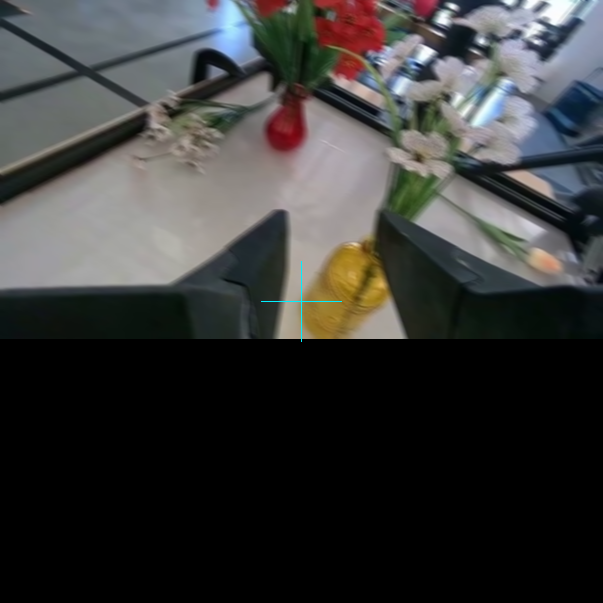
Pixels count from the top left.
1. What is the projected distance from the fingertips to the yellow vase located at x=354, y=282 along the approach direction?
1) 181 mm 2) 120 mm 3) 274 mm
2
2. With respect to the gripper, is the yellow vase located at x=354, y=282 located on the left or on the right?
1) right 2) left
1
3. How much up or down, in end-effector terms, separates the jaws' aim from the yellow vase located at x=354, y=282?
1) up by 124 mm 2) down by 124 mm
2
